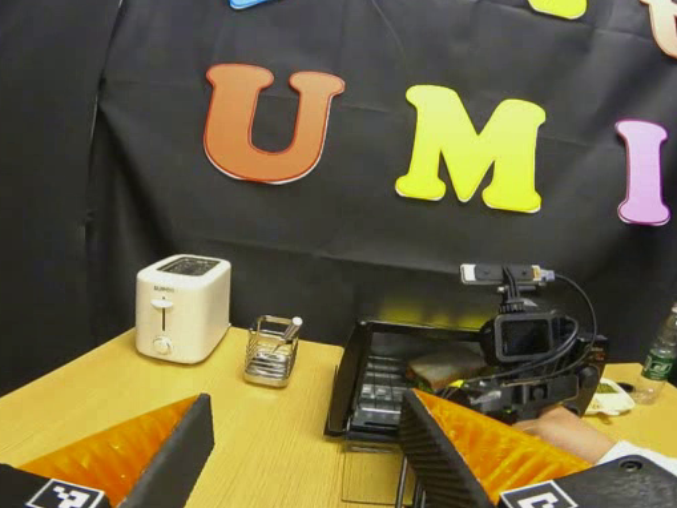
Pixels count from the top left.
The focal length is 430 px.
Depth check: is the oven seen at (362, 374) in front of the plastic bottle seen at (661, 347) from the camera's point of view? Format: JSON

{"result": true}

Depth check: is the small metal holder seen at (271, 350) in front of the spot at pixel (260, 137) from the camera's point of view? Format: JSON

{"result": true}

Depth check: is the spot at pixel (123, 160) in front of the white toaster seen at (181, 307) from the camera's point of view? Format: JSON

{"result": false}

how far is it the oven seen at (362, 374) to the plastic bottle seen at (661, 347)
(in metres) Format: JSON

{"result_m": 0.532}

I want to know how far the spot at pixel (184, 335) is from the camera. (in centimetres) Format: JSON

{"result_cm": 60.0}

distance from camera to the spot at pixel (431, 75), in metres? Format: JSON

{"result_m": 0.879}

